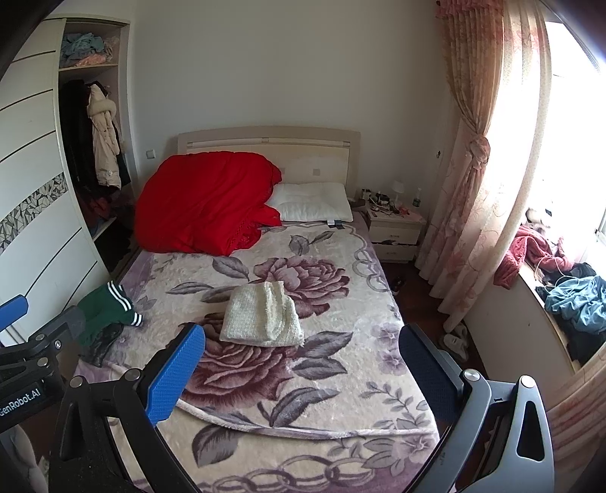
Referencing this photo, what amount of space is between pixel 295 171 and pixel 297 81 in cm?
67.2

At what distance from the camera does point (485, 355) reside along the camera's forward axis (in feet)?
3.284

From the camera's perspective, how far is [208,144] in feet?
4.771

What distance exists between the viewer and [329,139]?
149.1cm

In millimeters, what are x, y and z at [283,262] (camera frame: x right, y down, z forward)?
(-89, 27, 1141)

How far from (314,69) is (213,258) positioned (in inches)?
55.46

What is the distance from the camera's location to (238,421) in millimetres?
529

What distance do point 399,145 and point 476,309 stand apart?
1307 mm

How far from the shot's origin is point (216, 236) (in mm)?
1119

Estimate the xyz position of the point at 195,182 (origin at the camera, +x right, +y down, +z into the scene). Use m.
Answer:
(-0.605, -0.426, 1.196)

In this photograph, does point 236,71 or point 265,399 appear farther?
point 236,71

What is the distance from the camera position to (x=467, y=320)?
123.4 centimetres

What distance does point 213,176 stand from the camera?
1224mm

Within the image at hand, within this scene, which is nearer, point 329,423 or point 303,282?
point 329,423

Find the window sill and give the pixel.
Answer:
[541,308]

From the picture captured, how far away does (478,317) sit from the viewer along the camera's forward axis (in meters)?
1.124

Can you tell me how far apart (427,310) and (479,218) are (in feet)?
2.386

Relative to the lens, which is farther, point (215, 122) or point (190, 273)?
point (215, 122)
